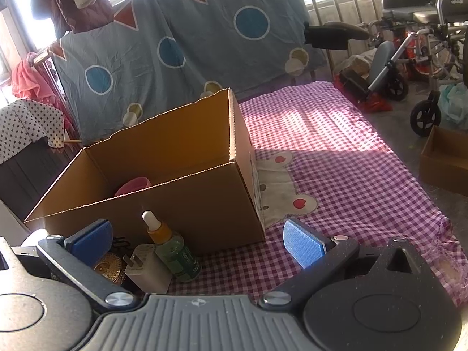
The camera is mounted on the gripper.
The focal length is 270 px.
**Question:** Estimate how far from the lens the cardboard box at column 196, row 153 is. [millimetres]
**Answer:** 457 mm

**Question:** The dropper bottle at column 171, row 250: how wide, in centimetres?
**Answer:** 3.1 cm

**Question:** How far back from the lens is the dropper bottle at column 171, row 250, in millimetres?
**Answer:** 248 mm

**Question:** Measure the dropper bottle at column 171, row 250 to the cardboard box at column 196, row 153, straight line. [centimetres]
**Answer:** 23.0 cm

